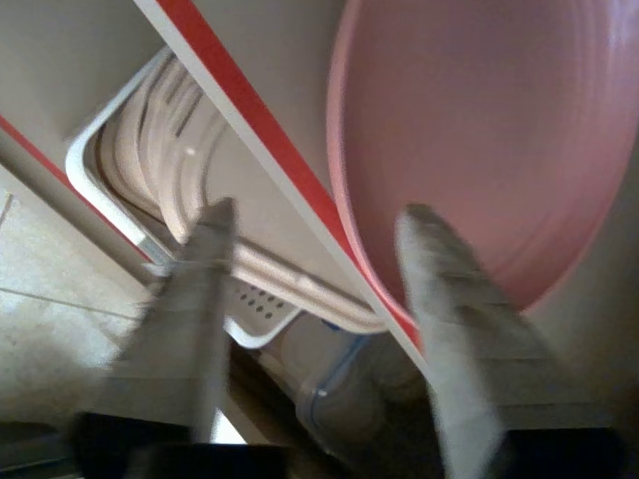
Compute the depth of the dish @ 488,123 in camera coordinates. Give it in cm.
around 22.3cm
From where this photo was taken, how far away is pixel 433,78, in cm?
around 19.5cm
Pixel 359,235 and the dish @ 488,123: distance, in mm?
around 103mm
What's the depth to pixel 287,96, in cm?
around 15.9cm
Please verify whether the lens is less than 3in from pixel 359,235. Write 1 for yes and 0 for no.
0
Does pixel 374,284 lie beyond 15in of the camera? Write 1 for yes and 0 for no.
0
